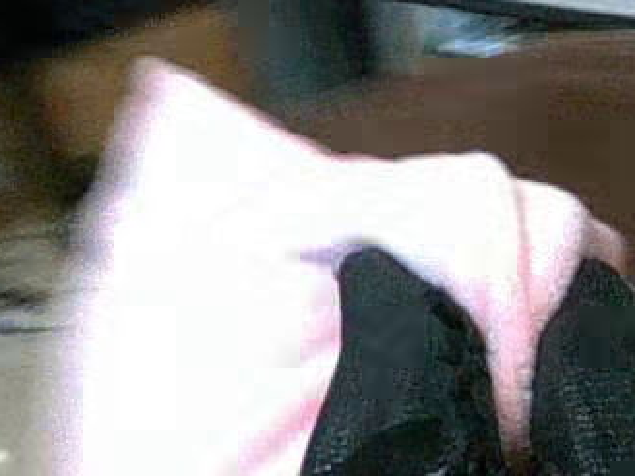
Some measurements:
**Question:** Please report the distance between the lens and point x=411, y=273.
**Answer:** Point x=411, y=273 sits about 8.2 cm away.

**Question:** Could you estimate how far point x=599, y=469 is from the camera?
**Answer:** Around 5.9 cm.

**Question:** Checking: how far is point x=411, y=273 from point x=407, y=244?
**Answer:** I get 0.7 cm.

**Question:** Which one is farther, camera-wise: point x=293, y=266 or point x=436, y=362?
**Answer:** Point x=293, y=266 is the more distant one.

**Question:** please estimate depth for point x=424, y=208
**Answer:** Somewhere near 9.0 cm.

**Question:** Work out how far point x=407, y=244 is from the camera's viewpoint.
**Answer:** Roughly 8.8 cm from the viewpoint.

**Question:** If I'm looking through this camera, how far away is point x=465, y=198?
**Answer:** About 8.6 cm.

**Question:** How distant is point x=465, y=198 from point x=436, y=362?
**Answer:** ~2.5 cm

